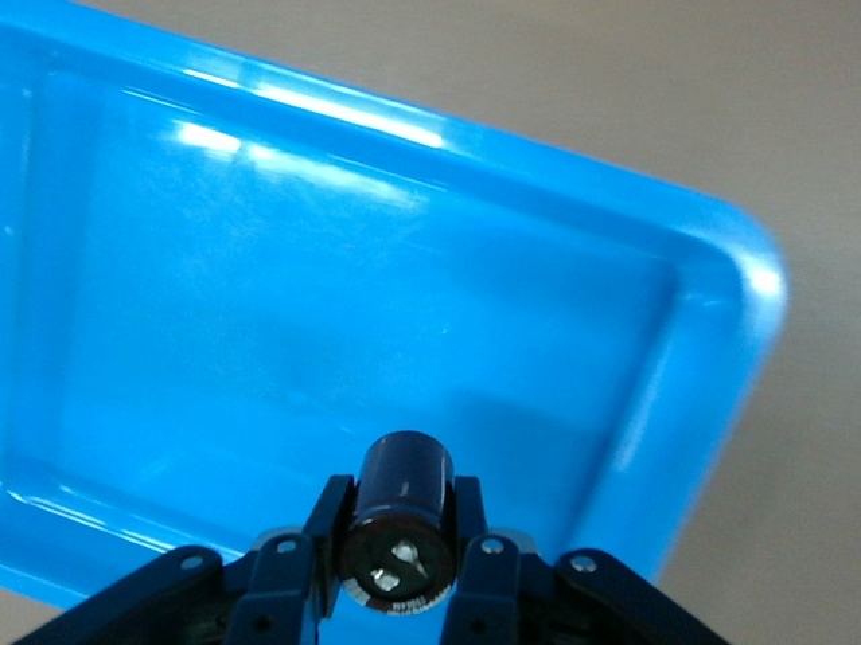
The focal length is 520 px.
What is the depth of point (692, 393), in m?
0.201
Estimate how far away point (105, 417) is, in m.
0.254
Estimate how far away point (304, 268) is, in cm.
22.6
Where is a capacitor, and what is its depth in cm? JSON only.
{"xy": [396, 563], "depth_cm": 12.8}
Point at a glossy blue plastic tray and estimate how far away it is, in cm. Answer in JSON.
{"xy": [273, 268], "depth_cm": 22.7}
